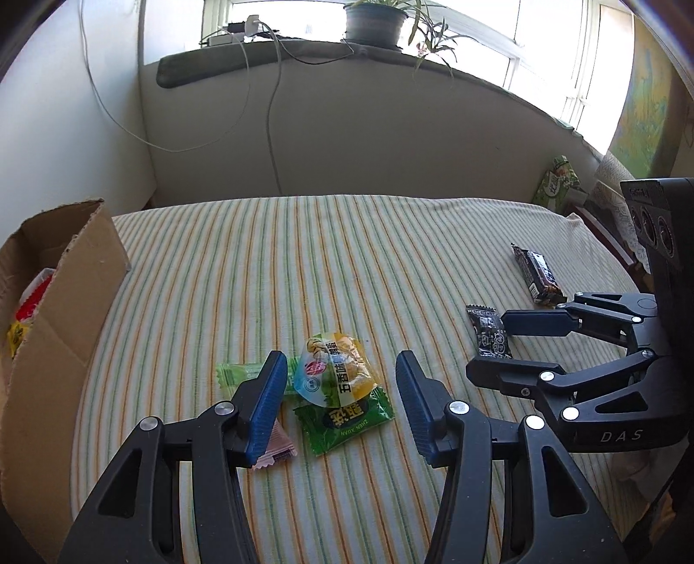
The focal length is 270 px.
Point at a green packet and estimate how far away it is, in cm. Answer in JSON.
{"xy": [328, 427], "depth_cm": 11.2}
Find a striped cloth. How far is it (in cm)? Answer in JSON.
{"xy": [234, 280], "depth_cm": 17.0}
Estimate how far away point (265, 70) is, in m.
0.369
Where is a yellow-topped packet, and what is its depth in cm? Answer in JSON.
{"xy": [333, 375], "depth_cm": 11.7}
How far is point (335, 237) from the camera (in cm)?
21.1
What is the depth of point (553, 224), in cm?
29.4
